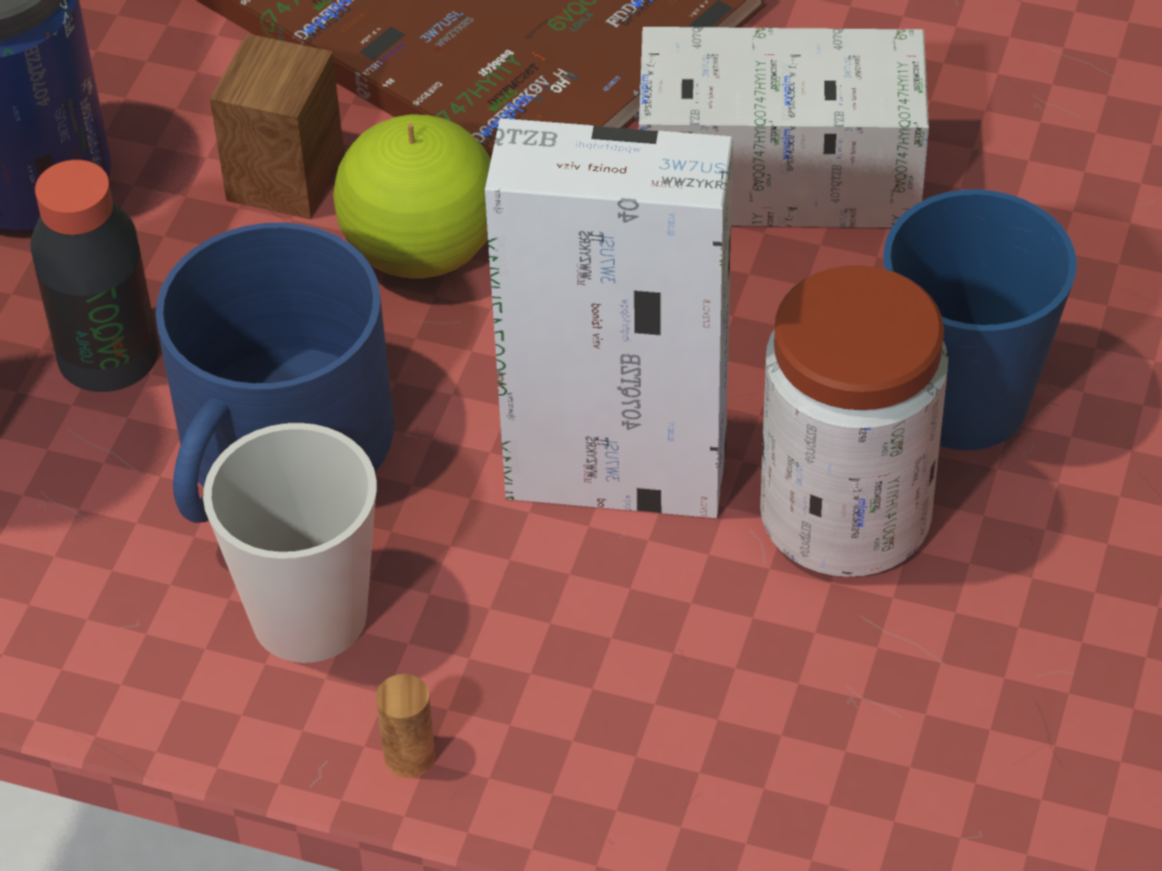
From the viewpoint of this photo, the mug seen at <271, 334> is 4.3 feet away.
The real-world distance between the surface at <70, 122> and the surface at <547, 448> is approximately 0.9 feet.
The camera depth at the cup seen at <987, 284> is 4.2 feet.
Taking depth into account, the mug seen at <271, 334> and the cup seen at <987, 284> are 1.0 feet apart.
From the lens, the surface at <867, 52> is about 4.4 feet away.
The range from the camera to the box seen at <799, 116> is 4.4 feet.
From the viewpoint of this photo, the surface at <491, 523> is 4.2 feet away.
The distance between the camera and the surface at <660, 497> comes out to 4.2 feet.
